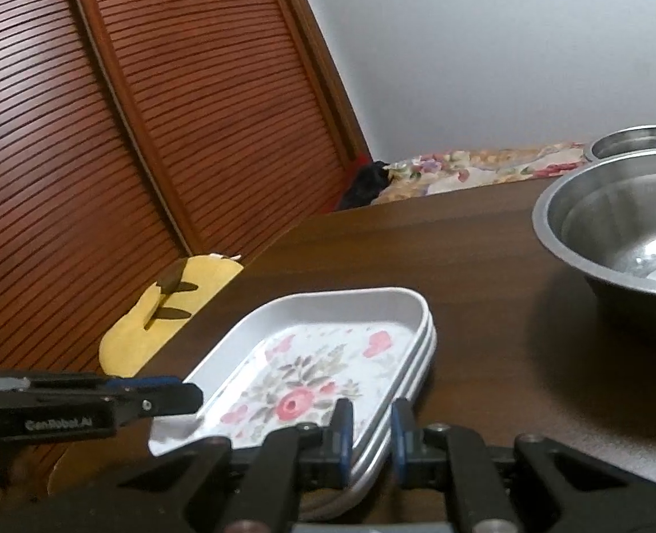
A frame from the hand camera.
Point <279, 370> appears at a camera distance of 0.8 feet.
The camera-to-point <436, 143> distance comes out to 7.5 feet.
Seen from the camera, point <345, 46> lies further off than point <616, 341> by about 6.8 feet.
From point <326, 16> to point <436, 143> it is 3.3 feet.
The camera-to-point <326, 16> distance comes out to 7.2 feet.
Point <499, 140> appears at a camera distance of 6.8 feet.
